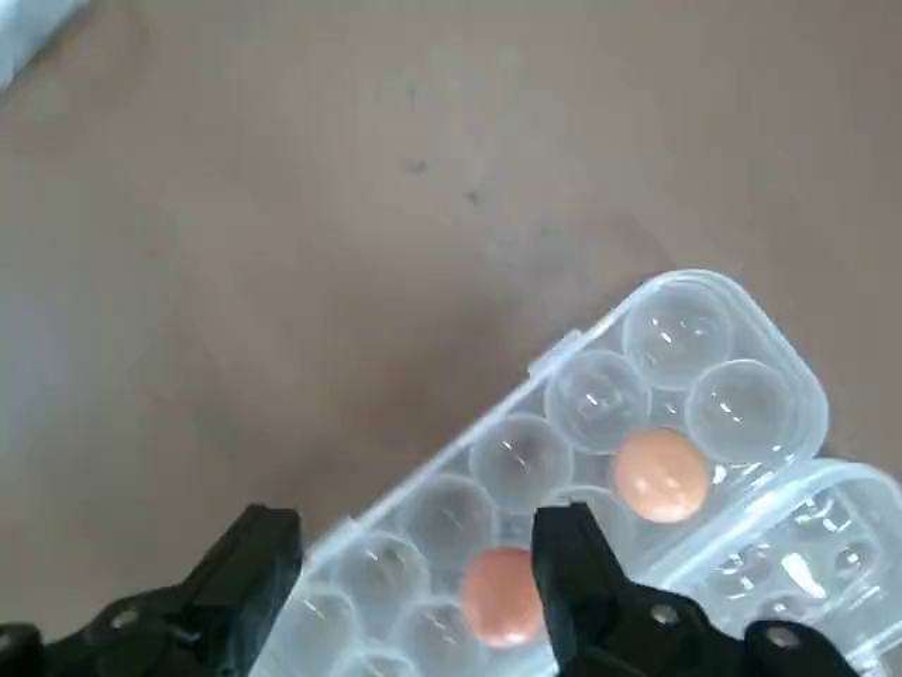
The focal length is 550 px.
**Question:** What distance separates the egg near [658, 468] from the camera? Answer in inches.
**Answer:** 9.5

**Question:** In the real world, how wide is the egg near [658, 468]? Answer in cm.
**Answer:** 4.1

